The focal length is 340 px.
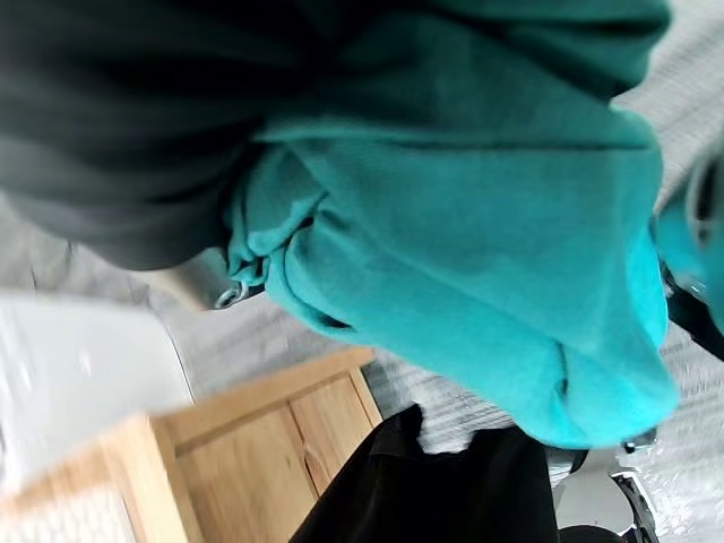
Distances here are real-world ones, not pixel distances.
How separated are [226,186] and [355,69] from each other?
4.0 cm

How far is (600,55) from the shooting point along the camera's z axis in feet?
0.213

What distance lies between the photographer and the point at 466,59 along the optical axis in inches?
2.54

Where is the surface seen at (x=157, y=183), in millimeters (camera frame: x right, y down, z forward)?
(-40, -21, 70)

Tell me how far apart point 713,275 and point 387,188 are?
160 mm

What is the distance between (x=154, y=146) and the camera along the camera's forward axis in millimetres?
62

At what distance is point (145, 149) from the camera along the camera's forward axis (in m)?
0.062

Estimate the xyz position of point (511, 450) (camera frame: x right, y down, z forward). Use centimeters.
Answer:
(7.5, 7.8, 16.0)

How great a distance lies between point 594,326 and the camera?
0.253 ft

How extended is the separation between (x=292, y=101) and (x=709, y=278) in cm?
18.4

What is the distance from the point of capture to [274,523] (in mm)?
389

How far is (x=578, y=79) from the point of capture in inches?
2.65

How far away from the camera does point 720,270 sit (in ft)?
0.451

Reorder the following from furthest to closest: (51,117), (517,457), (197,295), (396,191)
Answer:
(517,457) > (197,295) > (396,191) > (51,117)

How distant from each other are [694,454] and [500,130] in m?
0.816

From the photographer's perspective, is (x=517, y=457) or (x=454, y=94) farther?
(x=517, y=457)

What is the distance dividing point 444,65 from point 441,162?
0.69 inches

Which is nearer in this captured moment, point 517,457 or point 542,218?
point 542,218

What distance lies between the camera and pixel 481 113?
0.221 ft

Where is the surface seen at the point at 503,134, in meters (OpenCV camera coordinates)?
(0.030, -0.030, 0.068)

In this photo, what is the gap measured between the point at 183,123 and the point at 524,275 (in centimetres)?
7.5

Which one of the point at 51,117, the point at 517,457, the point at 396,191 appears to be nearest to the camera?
the point at 51,117

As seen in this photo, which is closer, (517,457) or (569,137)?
(569,137)
